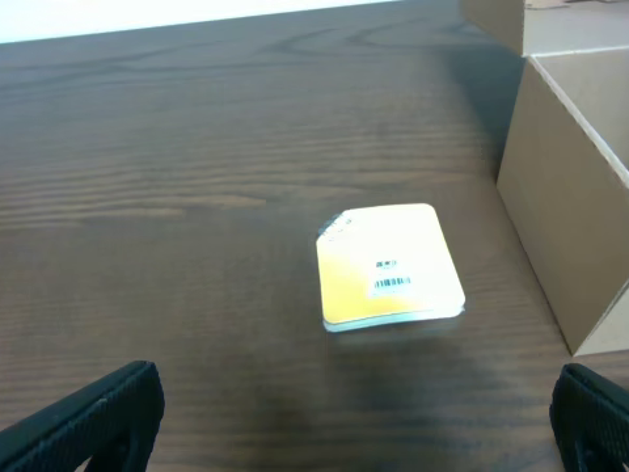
Input: Is the separation between the surface at (106,283) and the camera under 200 mm? Reply YES or NO.
Output: NO
Input: Compute the depth of the surface at (7,135) in camera coordinates. Measure in mm. Tell me briefly.
Output: Roughly 421 mm.
Input: Is the surface at (401,400) further back in the scene than the surface at (3,189)? Reply YES or NO.
Output: NO
Input: Estimate the true distance between the surface at (106,283) and the surface at (295,75). Measure in mm. Tell me briefly.
Output: ~273 mm
Input: Could you estimate how far the surface at (502,379) is from the camera in mm? Tell me briefly.
Output: Maybe 212 mm.
Input: Compute the depth of the surface at (494,42) in camera coordinates. Measure in mm. Tell me briefly.
Output: Somewhere near 444 mm.
Input: What's the depth to the surface at (295,75) in mm? Tell me briefly.
Output: Its depth is about 439 mm.
Input: Measure the surface at (7,135) to the surface at (494,42), straight line. Measure in mm. Tell me briefly.
Output: It's about 495 mm.
